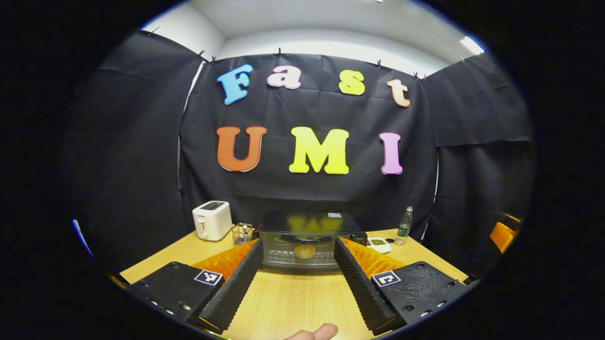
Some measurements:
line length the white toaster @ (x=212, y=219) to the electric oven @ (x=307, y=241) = 39 centimeters
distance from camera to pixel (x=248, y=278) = 8 centimeters
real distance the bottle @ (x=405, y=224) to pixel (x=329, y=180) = 46 centimeters
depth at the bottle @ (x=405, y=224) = 53 centimeters
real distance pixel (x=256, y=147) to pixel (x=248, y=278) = 80 centimeters
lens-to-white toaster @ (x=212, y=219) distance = 51 centimeters
